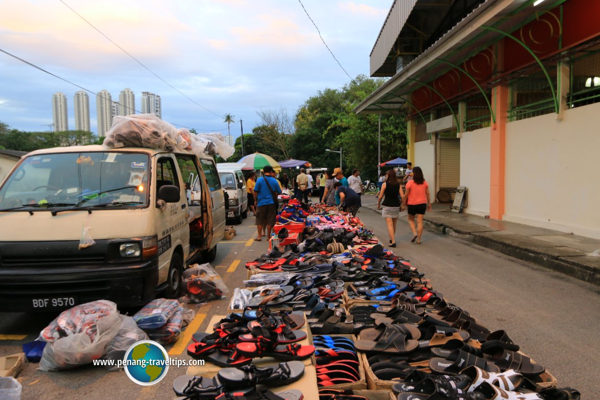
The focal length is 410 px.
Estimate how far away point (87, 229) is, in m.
4.391
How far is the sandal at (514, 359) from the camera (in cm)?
255.5
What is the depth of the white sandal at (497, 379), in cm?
227.9
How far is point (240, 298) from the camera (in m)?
3.943
